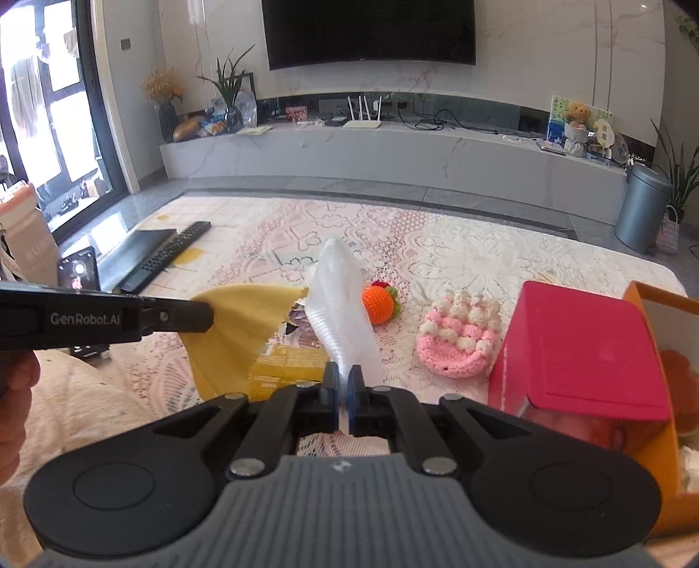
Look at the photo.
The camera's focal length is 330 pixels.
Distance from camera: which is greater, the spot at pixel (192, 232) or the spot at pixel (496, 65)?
The spot at pixel (496, 65) is further.

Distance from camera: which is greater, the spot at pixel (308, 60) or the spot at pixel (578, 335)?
The spot at pixel (308, 60) is further.

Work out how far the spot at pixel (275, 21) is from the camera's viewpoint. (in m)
That's 1.36 metres.

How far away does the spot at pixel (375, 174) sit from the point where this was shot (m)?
I'd say 1.71 metres.

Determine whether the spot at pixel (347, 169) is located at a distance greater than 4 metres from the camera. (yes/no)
No

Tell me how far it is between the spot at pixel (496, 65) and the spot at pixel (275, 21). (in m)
Approximately 1.26 metres.

